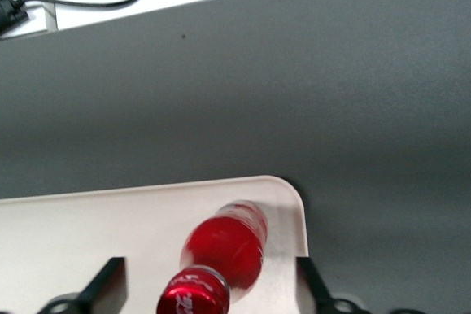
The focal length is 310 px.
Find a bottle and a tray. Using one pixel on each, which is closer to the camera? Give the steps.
Bottle: pixel (227, 255), depth: about 17.0 cm
Tray: pixel (60, 231), depth: about 33.1 cm
Depths: 17.0 < 33.1
Answer: bottle
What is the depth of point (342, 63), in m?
0.300
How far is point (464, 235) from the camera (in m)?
0.280
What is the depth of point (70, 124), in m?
0.334
